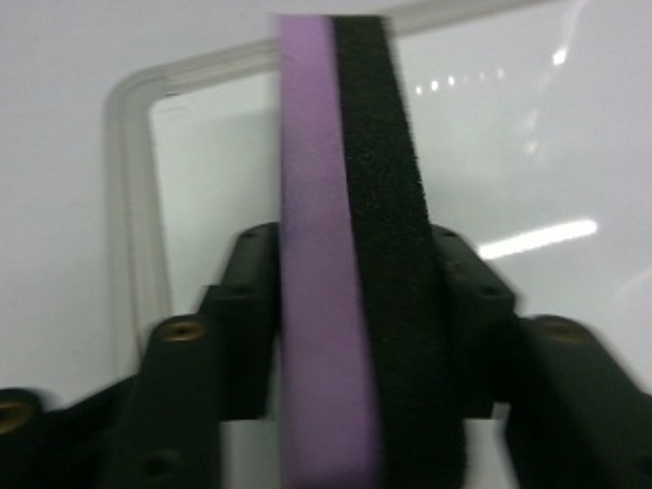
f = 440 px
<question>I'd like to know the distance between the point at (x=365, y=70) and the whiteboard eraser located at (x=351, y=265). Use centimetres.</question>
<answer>My estimate is 4.6 centimetres.</answer>
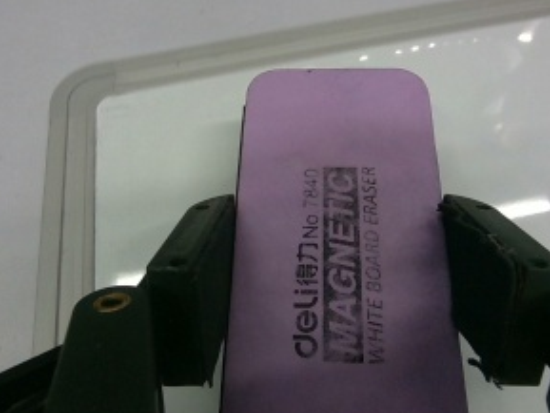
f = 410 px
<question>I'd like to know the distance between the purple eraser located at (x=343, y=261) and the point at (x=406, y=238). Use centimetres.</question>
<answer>My estimate is 1.4 centimetres.</answer>
